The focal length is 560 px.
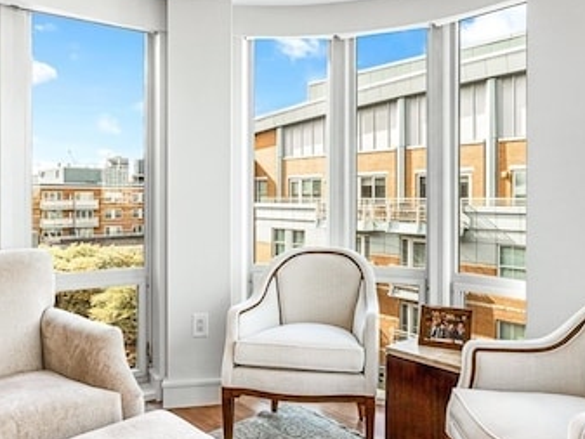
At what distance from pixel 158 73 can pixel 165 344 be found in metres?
1.58

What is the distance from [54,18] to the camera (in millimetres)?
3157

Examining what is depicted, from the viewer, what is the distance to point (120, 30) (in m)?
3.35

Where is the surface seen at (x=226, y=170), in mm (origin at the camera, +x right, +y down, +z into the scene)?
(-372, -284, 3305)

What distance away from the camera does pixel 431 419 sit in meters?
2.17

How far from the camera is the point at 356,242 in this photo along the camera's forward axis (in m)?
3.46

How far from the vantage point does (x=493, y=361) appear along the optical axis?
1.92 meters

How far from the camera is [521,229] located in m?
2.72

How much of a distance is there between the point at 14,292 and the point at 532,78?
2.37 meters

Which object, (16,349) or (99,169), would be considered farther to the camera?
(99,169)

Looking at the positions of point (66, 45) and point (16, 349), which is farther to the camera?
point (66, 45)

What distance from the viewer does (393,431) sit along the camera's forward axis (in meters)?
2.31

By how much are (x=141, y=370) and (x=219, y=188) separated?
119 cm

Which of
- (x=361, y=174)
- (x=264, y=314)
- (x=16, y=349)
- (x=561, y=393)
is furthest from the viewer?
(x=361, y=174)

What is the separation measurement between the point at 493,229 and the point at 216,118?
1680mm

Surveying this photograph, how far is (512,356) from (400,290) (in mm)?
1399

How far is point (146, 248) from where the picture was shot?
344 centimetres

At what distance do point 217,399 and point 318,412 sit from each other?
62cm

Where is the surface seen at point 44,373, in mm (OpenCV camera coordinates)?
(-957, 601, 2297)

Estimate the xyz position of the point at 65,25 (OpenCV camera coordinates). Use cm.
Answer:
(-124, -107, 319)

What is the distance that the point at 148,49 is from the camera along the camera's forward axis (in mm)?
3430

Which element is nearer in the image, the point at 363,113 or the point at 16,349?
the point at 16,349

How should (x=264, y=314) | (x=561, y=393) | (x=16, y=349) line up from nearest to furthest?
(x=561, y=393)
(x=16, y=349)
(x=264, y=314)
